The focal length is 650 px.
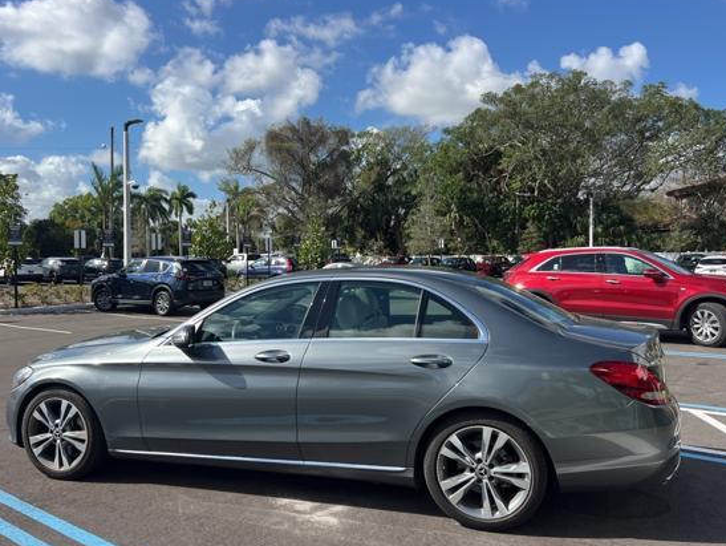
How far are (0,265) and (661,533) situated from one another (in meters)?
20.2

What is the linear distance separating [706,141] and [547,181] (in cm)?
990

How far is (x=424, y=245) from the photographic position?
4790 cm

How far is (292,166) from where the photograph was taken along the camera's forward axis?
5505 centimetres

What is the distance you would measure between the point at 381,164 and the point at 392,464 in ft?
181

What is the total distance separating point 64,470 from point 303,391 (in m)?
2.00

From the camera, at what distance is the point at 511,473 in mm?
3790

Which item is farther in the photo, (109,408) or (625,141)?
(625,141)

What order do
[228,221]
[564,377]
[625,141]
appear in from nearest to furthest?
[564,377] < [625,141] < [228,221]

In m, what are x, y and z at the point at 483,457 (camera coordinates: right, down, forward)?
(0.70, 1.07, 3.81)

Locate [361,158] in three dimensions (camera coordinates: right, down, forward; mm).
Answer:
(-133, -10098, 57961)

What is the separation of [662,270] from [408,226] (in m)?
41.7

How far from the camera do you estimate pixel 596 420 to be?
3.67 m

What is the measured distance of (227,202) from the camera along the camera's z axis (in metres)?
66.7

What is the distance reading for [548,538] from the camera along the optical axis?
3813 millimetres

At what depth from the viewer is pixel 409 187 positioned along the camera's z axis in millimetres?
56608

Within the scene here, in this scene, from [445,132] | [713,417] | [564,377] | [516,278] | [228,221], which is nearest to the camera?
[564,377]

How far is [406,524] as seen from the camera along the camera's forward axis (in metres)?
3.99

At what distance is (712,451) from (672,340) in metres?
7.09

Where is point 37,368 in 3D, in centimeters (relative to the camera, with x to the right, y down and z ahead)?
(-240, 70, 473)

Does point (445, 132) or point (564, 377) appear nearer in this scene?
point (564, 377)

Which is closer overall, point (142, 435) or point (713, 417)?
point (142, 435)

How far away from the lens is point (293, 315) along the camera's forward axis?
4.31m
